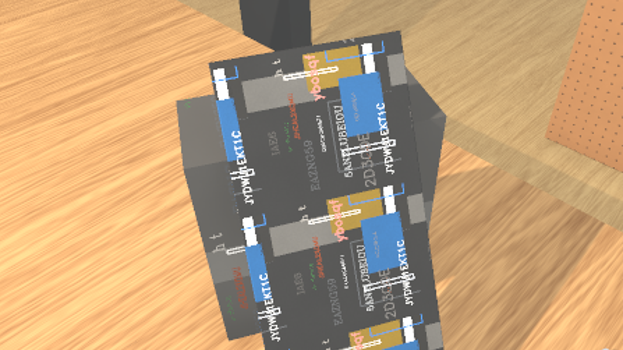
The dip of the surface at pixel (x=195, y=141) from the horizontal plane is 0°.
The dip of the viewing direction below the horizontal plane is 43°.
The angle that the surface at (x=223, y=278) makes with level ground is 90°.
